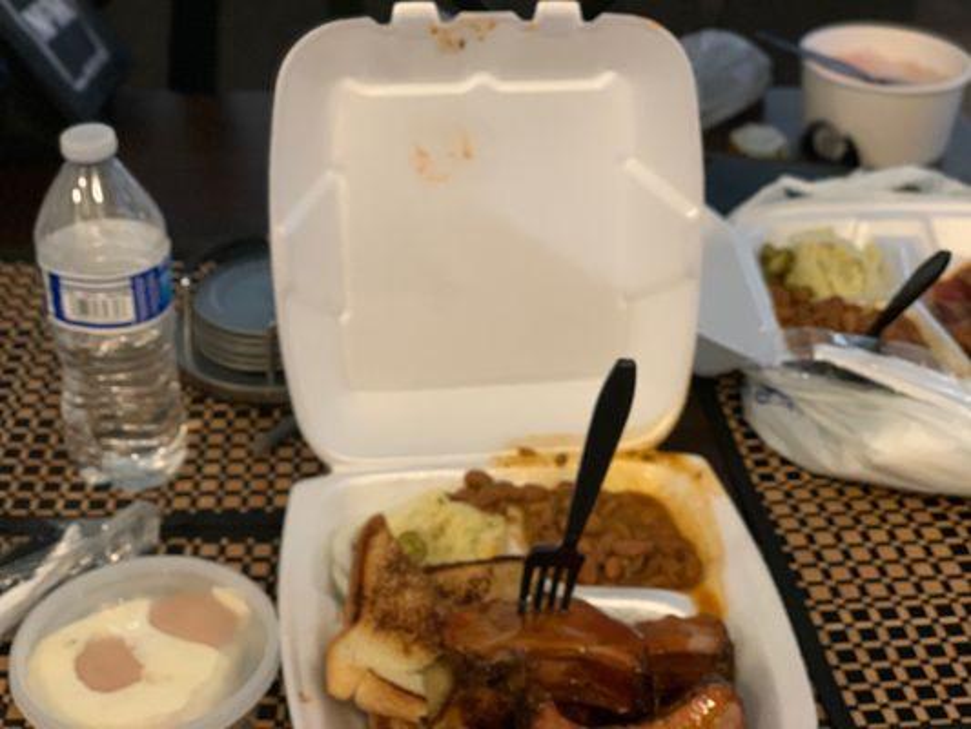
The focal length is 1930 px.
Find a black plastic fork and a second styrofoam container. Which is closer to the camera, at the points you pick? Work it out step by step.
Black plastic fork: at (585, 496), depth ≈ 85.7 cm
Second styrofoam container: at (860, 228), depth ≈ 121.9 cm
Depths: 85.7 < 121.9
Closer to the camera: black plastic fork
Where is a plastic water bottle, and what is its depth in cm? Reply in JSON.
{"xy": [112, 314], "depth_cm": 96.2}
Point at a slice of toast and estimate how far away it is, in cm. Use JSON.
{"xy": [385, 626], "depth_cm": 86.4}
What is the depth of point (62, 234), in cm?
103.0
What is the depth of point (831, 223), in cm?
122.2
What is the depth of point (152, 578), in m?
0.900
